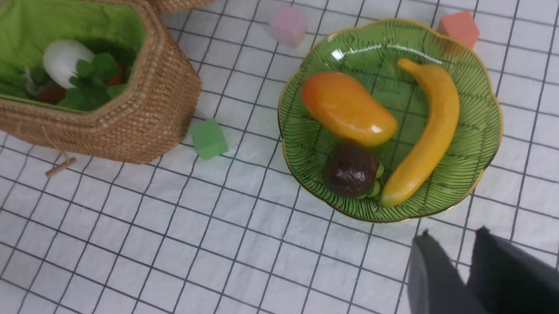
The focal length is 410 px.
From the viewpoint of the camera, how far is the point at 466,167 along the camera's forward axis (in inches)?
17.91

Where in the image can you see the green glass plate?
(486,108)

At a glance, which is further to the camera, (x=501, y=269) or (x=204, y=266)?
(x=204, y=266)

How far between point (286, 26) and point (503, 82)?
11.27 inches

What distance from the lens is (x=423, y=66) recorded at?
50.6cm

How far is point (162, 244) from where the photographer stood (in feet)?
1.742

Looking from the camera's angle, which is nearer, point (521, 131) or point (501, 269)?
point (501, 269)

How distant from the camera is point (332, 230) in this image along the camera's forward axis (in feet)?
1.604

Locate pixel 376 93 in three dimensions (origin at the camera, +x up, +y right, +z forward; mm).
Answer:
(82, 126, 537)

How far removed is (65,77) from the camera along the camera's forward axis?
0.542 metres

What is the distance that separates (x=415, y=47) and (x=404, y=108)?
0.248 ft

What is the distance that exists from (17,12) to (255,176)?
1.191 feet

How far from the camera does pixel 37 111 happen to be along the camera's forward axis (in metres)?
0.490

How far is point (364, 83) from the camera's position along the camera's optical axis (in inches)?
21.46

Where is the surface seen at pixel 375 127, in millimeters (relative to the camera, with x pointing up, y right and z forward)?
(33, 110, 469)

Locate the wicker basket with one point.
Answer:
[142, 118]

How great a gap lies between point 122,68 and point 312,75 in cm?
27.2

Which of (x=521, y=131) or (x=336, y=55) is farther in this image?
(x=336, y=55)

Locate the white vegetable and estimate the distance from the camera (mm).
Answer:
(65,61), 538 mm

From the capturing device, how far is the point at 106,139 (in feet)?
1.602
